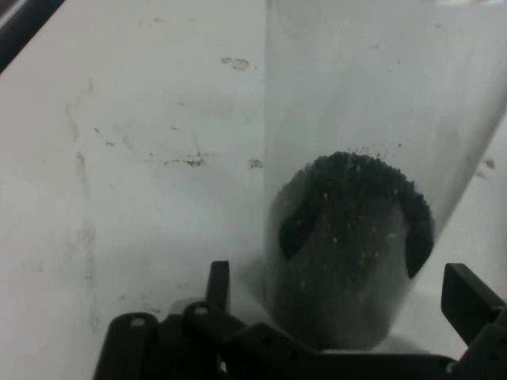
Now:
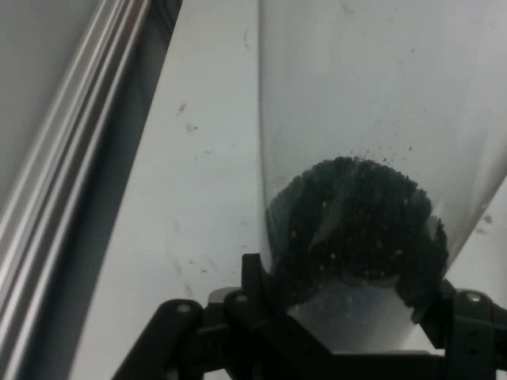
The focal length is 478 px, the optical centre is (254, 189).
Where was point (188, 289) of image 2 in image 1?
[82, 159]
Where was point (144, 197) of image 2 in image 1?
[57, 47]
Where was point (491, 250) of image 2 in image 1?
[489, 197]
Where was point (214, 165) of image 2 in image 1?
[161, 35]
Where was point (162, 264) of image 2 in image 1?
[55, 123]
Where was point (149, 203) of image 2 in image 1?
[61, 55]
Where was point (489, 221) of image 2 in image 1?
[491, 165]
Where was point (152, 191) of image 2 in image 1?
[71, 43]
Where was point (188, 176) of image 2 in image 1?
[123, 39]
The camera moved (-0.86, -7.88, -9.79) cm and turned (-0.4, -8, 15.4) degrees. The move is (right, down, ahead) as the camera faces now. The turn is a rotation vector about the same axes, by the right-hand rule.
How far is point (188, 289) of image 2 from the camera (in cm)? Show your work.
Match in image 1: (82, 159)
Lens distortion: small
With the camera's turn undone = (82, 159) rotated by (0.4, 8, -15.4) degrees = (151, 193)
Parallax in y = 193 − 289 = -96 px
Pixels from centre = 193 − 189 = 4 px
Depth = (focal length × move down − pixels from centre × move ahead) ÷ parallax = (478 × (-7.88) − 4 × (-9.79)) ÷ (-96) = (-3766.64 − (-39.16)) ÷ (-96) = -3727.48 ÷ (-96) = 38.8 cm
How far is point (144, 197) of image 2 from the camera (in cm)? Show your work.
Match in image 1: (57, 47)
Lens distortion: small
With the camera's turn undone = (57, 47) rotated by (0.4, 8, -15.4) degrees = (101, 97)
Parallax in y = 97 − 197 = -100 px
Pixels from centre = 97 − 189 = -92 px
Depth = (focal length × move down − pixels from centre × move ahead) ÷ parallax = (478 × (-7.88) − (-92) × (-9.79)) ÷ (-100) = (-3766.64 − 900.68) ÷ (-100) = -4667.32 ÷ (-100) = 46.7 cm
